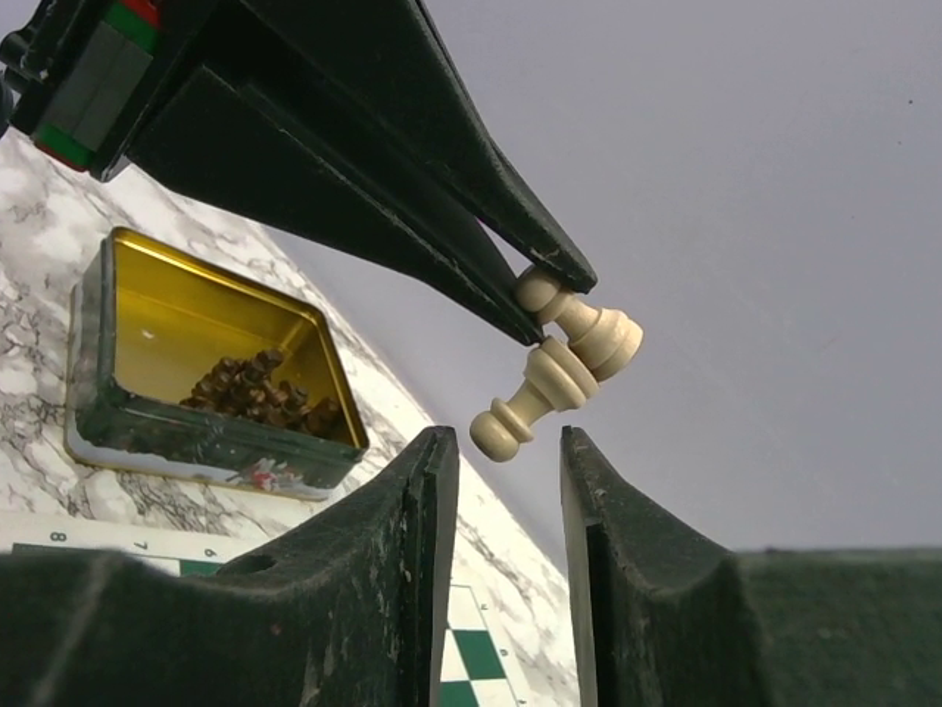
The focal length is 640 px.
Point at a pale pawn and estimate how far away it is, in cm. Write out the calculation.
Position in the image: (558, 389)
Endpoints: (477, 447), (577, 360)
Apparent span = sqrt((577 - 477)**2 + (447 - 360)**2) = 133 px
Real span ~ 2.7 cm
Depth = focal length * real span / apparent span = 640 * 2.7 / 133 = 13.0 cm
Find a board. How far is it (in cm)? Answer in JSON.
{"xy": [480, 673], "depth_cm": 43.3}
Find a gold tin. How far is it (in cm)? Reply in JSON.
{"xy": [168, 312], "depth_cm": 47.7}
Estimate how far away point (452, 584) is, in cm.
48.3
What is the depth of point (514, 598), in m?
0.526
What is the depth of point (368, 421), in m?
0.573
